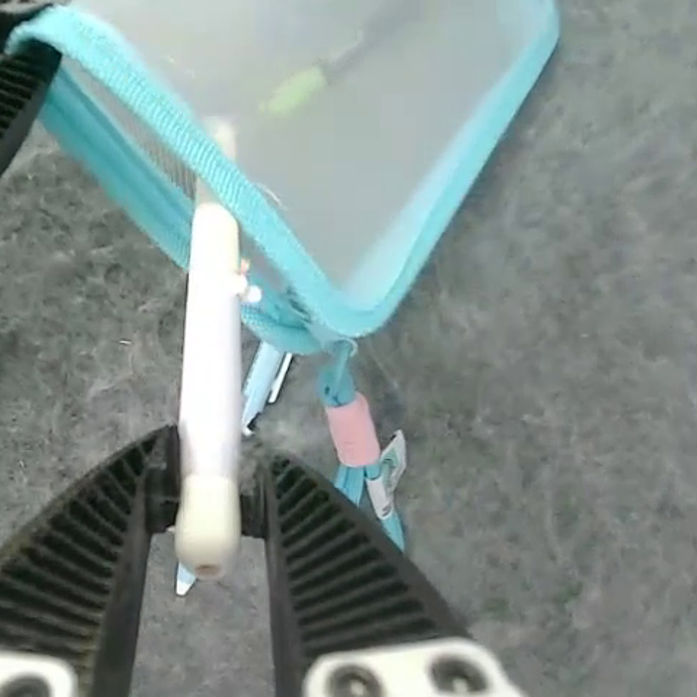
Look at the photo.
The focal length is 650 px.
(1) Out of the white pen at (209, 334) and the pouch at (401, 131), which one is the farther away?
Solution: The pouch.
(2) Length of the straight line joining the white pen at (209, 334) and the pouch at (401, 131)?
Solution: 141 millimeters.
